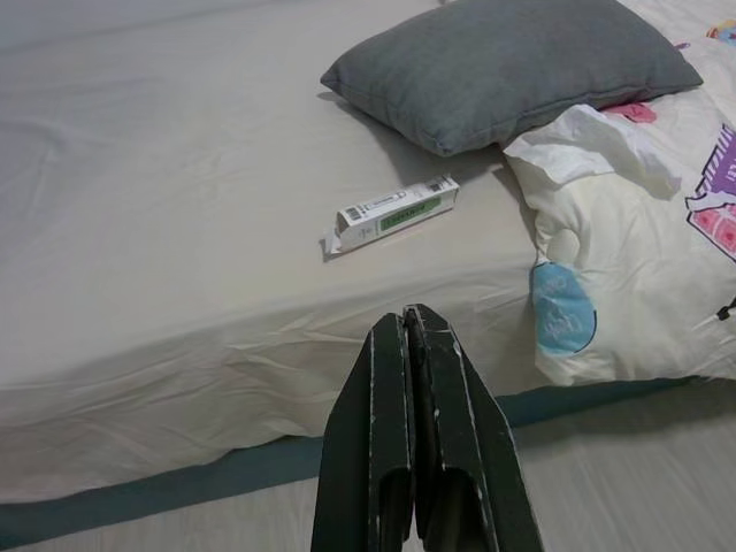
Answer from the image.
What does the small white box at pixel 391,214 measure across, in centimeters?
Roughly 3.7 centimeters

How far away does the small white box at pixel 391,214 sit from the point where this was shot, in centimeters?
Roughly 48.3 centimeters

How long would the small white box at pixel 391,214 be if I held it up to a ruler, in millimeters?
Roughly 156 millimeters

